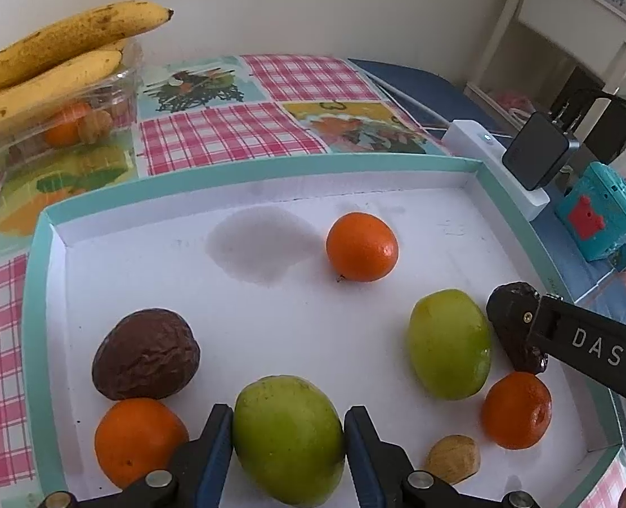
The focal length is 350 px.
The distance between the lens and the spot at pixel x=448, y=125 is 33 cm.
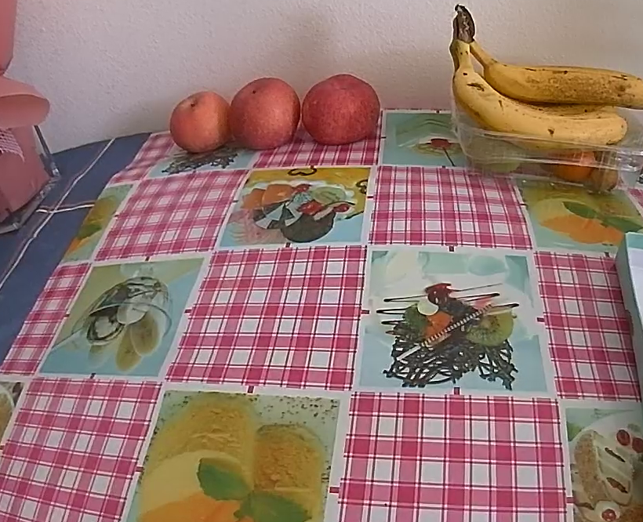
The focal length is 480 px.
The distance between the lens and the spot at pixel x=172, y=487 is 24 cm.
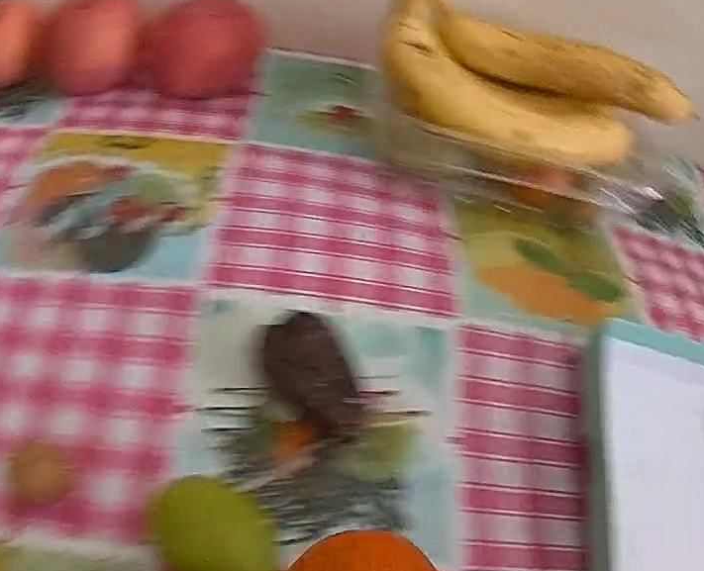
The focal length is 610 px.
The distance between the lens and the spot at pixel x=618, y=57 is 34 cm.
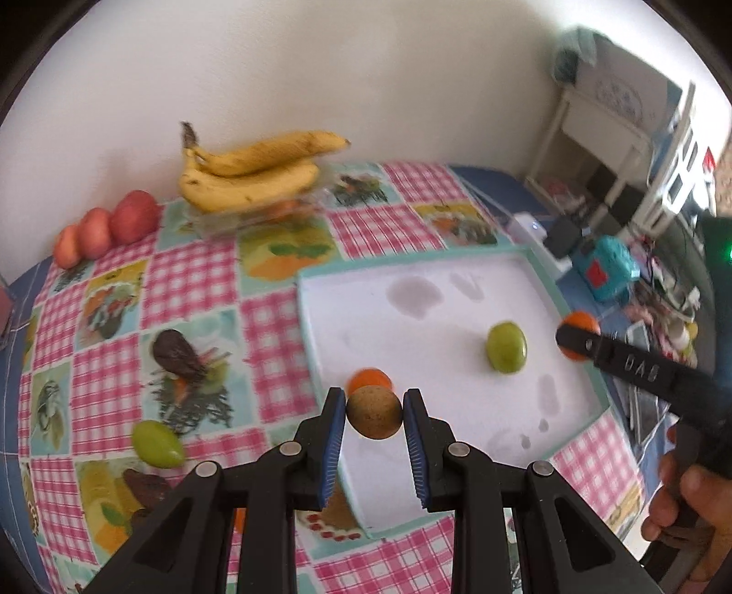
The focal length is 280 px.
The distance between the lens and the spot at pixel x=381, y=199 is 38 cm.
